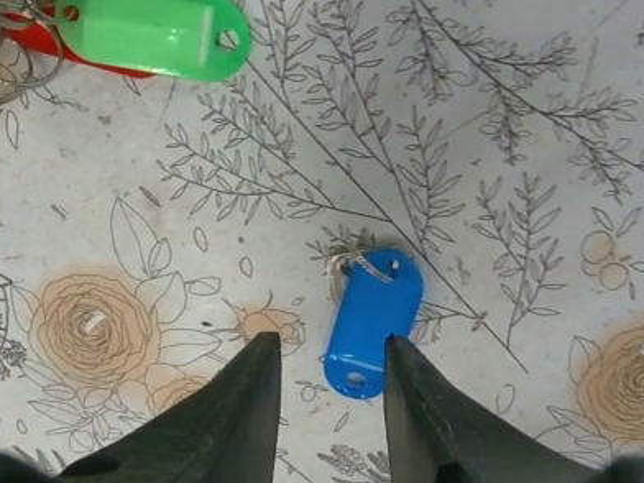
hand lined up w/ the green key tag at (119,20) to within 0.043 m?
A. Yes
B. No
B. No
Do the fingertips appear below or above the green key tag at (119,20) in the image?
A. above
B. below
B. below
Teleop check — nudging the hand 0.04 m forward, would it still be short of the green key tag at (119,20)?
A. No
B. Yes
B. Yes
